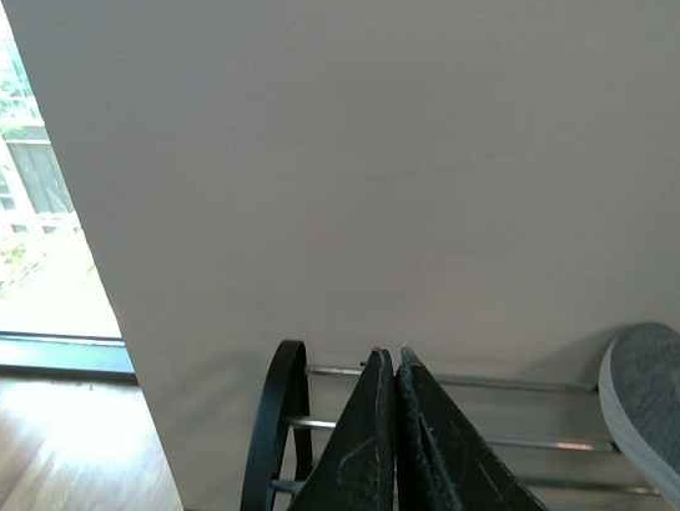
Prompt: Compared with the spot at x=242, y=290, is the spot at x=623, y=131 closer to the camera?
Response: yes

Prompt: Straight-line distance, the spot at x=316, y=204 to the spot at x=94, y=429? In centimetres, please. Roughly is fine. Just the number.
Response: 92

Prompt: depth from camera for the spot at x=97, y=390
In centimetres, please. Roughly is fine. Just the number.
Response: 115

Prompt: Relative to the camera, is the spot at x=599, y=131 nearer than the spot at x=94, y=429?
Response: yes

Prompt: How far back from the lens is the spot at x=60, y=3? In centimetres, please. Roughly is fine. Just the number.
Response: 33

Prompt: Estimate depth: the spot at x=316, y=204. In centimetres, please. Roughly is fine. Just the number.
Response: 41

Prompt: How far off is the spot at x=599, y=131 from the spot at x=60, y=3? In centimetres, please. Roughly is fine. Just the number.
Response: 38

